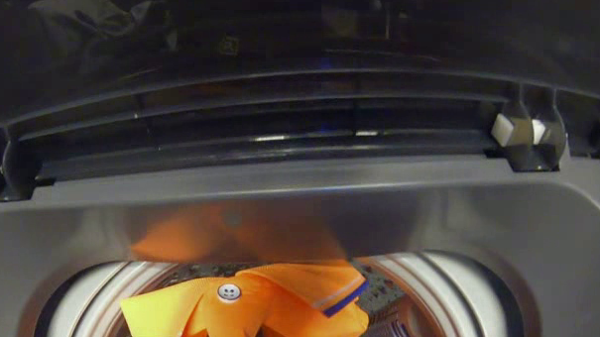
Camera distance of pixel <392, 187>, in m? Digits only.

0.102

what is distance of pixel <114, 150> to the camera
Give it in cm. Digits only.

11.4

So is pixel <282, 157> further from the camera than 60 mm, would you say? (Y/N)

Y

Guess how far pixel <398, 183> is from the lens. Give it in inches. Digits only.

4.0

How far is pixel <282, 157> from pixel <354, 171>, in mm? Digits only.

25

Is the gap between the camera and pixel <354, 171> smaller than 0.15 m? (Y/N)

Y

